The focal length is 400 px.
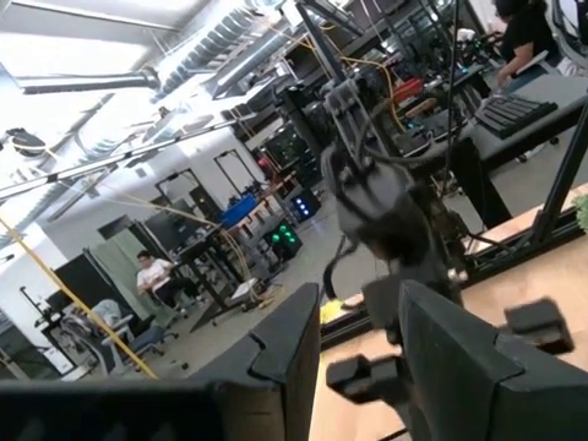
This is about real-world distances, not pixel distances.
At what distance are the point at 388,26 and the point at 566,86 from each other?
369.0cm

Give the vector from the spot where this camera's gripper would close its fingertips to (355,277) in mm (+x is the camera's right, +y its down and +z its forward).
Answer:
(499, 451, 3146)

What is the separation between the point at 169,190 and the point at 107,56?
1.69m

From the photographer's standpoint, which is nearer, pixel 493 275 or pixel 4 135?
pixel 493 275

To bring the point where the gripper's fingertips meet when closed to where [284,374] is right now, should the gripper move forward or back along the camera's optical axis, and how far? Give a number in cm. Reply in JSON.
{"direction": "back", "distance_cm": 4.7}

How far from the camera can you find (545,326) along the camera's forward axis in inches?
9.60

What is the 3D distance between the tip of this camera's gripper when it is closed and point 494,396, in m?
0.05

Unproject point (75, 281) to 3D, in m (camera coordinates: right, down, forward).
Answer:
(-2.480, 0.692, 4.647)

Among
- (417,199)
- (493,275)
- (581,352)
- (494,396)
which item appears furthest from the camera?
(493,275)

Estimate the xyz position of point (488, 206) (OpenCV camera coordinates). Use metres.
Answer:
(0.583, -0.042, 1.151)

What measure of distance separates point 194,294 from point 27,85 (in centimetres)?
279.2

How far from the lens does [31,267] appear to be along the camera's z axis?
4925 mm

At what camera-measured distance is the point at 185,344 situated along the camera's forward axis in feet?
14.88

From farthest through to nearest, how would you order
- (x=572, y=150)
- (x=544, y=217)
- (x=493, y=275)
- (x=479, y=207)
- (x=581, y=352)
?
1. (x=479, y=207)
2. (x=493, y=275)
3. (x=544, y=217)
4. (x=572, y=150)
5. (x=581, y=352)

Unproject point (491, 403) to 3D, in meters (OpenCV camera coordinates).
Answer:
(0.030, 0.028, 0.059)

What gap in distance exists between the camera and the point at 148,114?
506.7cm

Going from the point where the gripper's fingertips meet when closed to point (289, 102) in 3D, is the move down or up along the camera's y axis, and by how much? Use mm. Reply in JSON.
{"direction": "up", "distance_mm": 386}

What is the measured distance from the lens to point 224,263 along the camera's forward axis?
4.72m

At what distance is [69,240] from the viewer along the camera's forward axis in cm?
515.0

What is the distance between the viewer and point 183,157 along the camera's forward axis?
544.8 centimetres

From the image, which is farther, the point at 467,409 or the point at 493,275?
the point at 493,275

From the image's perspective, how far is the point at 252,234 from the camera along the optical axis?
498.2 centimetres

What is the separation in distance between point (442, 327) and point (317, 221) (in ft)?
18.57

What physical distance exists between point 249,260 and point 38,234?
2.67m

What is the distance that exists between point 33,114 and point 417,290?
15.901ft

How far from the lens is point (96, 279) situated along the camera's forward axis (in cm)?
474.0

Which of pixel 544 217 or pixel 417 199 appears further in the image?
pixel 544 217
